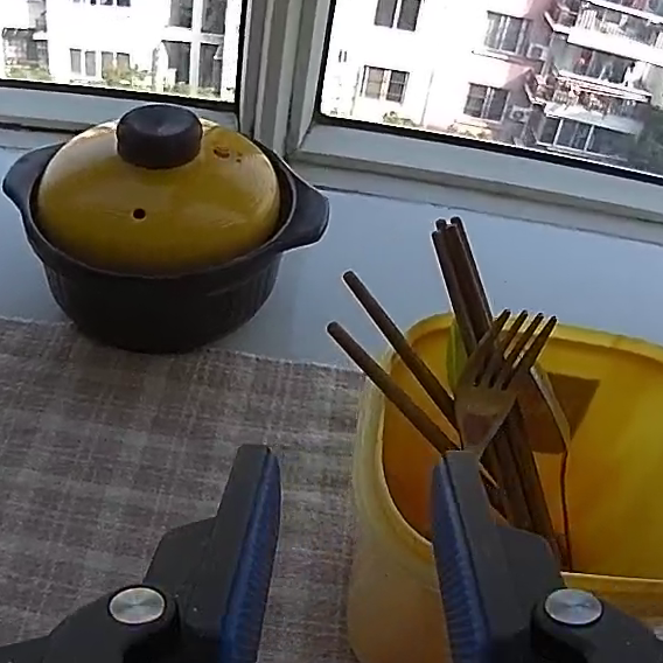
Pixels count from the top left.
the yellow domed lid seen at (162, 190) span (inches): 5.6
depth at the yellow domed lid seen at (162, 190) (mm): 379
